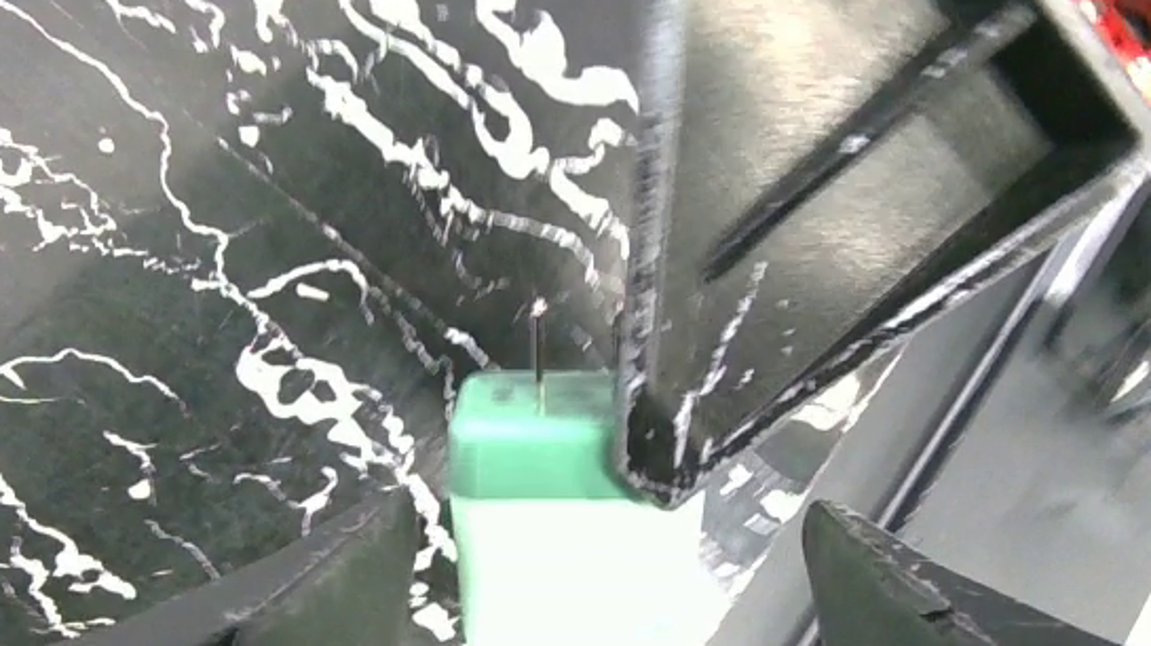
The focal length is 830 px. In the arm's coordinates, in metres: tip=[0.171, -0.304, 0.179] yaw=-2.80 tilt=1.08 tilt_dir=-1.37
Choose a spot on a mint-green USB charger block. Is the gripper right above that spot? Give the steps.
Mint-green USB charger block: at (573, 568)
Where the gripper would land: (611, 526)
Gap right in the image ≈ -0.009 m
Gap up in the image ≈ -0.008 m
Image right, in the arm's axes = (cos(yaw), sin(yaw)) = (cos(-2.80), sin(-2.80)) = (-0.942, -0.335)
Image up, in the arm's axes = (-sin(yaw), cos(yaw)) = (0.335, -0.942)
Move = gap right × image right + gap up × image up = -0.009 × (-0.942, -0.335) + (-0.008) × (0.335, -0.942) = (0.006, 0.011) m
Goal = tip + move = (0.171, -0.304) + (0.006, 0.011) = (0.177, -0.293) m
Distance to move = √(0.006² + 0.011²) = 0.013 m
Lined up (within 0.02 m)? 0.013 < 0.02, so yes
